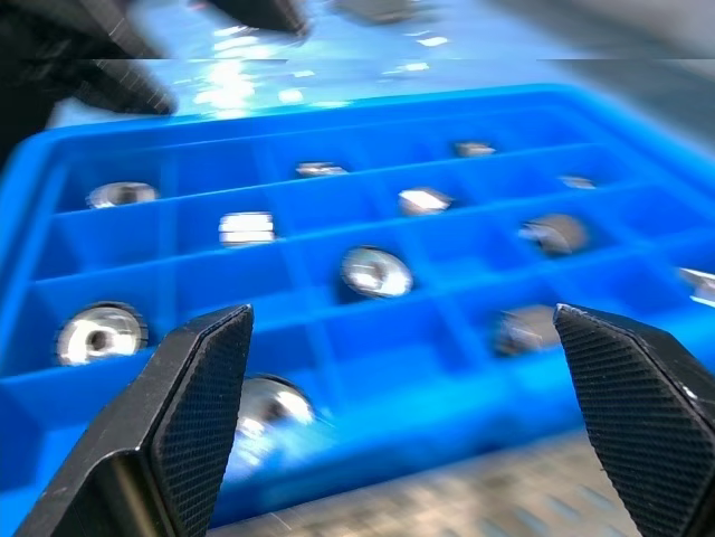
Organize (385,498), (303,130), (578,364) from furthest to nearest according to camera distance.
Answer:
(303,130), (385,498), (578,364)

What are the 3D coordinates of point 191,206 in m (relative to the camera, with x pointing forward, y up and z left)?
(0.219, 0.032, 0.081)

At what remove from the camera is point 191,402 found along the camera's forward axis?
0.223ft

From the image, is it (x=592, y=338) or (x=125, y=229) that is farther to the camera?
(x=125, y=229)

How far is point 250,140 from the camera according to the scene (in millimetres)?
255

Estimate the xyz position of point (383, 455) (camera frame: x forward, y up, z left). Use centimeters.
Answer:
(12.4, -5.3, -0.9)

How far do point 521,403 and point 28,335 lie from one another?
0.554ft

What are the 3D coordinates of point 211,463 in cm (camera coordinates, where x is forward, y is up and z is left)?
(7.4, -3.3, 2.4)

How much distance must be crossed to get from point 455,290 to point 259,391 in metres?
0.087

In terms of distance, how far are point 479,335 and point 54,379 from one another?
0.538 feet

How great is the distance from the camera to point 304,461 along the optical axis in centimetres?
11.6

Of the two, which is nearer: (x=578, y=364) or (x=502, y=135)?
(x=578, y=364)

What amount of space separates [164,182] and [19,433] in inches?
5.95

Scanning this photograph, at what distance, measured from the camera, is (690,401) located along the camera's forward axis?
63 mm

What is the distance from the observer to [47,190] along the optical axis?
0.206 metres

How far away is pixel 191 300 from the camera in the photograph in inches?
7.74

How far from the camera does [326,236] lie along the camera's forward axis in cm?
20.3

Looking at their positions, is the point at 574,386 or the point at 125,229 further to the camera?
the point at 125,229

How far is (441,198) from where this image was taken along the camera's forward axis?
0.239 meters

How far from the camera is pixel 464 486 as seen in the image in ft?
0.468

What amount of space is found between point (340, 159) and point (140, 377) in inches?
8.96

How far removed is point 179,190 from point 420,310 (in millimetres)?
162

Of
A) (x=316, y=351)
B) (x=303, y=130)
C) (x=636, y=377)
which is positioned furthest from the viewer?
(x=303, y=130)
